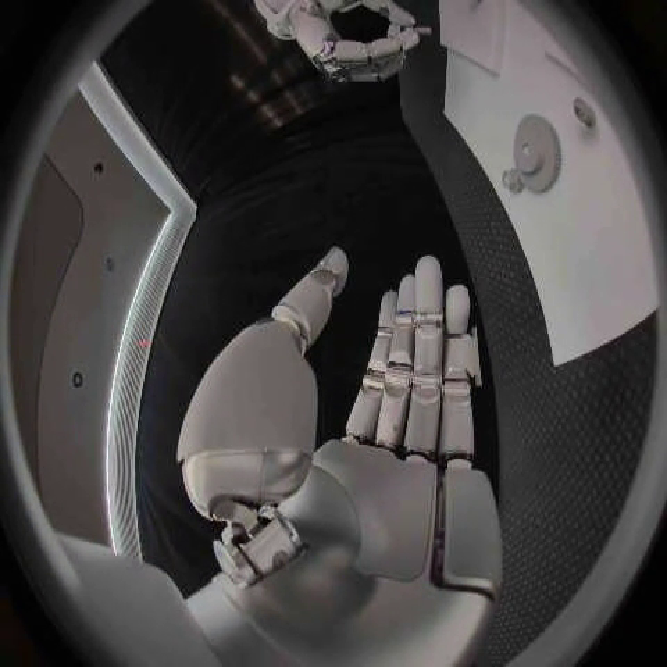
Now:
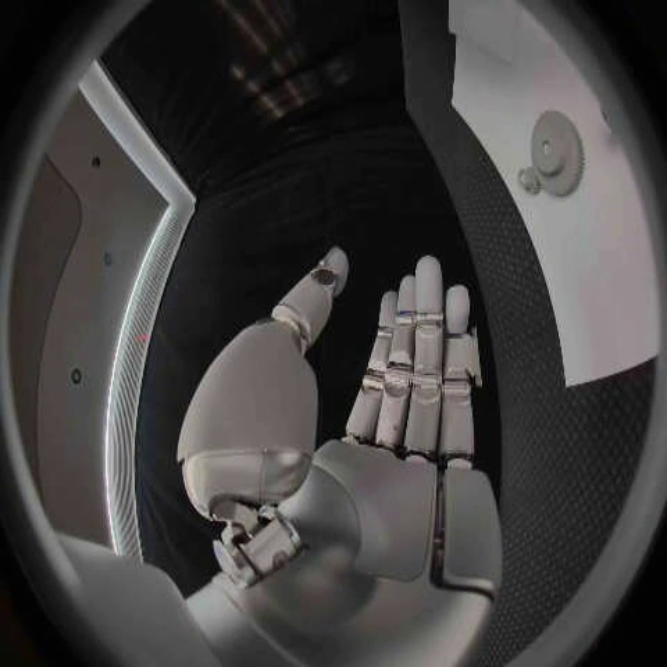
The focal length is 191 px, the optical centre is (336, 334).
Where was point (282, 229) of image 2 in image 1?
[283, 236]
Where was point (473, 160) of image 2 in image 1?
[463, 164]
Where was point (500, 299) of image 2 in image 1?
[491, 292]
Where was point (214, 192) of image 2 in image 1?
[215, 200]
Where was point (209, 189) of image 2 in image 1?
[209, 197]
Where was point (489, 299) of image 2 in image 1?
[481, 293]
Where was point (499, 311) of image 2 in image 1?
[490, 304]
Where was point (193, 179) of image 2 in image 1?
[194, 187]
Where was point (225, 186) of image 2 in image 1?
[226, 194]
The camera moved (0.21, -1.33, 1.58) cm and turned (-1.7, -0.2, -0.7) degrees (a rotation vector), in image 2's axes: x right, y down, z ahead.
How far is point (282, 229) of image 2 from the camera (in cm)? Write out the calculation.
In image 1: (283, 236)
Lens distortion: too large to triangulate
Depth by eye ≈ 71.6 cm
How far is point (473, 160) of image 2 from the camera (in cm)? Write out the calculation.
In image 1: (463, 164)
Lens distortion: too large to triangulate
Depth by eye ≈ 18.9 cm
